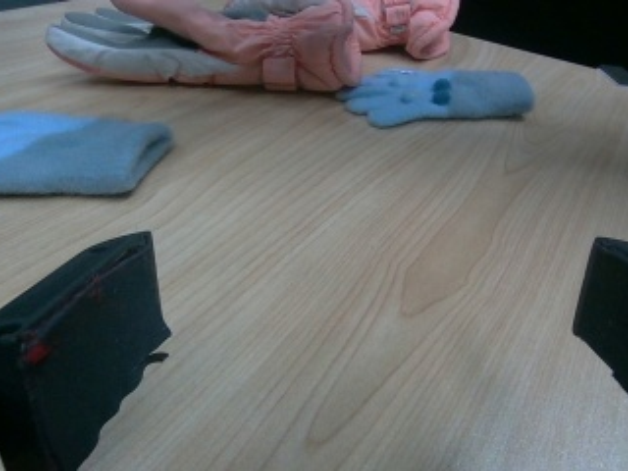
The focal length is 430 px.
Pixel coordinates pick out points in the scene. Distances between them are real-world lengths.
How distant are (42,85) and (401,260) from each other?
272 millimetres

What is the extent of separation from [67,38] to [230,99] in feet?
0.346

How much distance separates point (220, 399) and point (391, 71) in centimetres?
27.5

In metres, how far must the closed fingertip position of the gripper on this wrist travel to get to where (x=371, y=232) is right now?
0.083

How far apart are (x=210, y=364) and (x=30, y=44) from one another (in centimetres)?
34.9

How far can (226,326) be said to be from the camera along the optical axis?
0.152 meters

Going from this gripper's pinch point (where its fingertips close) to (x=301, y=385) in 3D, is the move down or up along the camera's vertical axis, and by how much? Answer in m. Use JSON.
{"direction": "down", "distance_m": 0.040}

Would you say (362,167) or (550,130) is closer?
(362,167)

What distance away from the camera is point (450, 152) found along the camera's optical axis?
255mm

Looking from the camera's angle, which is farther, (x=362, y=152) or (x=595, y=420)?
(x=362, y=152)

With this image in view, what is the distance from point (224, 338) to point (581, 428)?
4.67 inches

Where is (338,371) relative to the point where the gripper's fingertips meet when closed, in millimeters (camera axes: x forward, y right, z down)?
(27, -5, 37)

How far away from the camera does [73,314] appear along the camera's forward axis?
0.214 ft

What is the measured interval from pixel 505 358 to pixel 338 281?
67 mm

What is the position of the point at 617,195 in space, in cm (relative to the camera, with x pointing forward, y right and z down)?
(23.0, 16.9, -2.2)

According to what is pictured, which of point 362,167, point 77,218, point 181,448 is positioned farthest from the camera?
point 362,167

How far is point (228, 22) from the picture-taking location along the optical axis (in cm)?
28.2

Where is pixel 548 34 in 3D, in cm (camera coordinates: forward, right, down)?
(44.5, 25.1, -21.6)

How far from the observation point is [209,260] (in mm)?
176

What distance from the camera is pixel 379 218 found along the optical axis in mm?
203

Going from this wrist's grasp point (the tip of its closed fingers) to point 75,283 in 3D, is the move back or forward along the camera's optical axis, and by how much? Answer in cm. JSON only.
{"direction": "back", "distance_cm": 4.5}

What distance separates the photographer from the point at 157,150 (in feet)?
0.738

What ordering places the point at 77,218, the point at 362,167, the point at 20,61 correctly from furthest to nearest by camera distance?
the point at 20,61 → the point at 362,167 → the point at 77,218

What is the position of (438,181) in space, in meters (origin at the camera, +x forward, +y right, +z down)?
(0.229, 0.068, -0.029)

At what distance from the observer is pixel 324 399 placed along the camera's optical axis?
0.437 feet

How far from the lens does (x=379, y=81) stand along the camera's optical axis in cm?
30.8

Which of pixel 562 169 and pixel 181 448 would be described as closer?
pixel 181 448
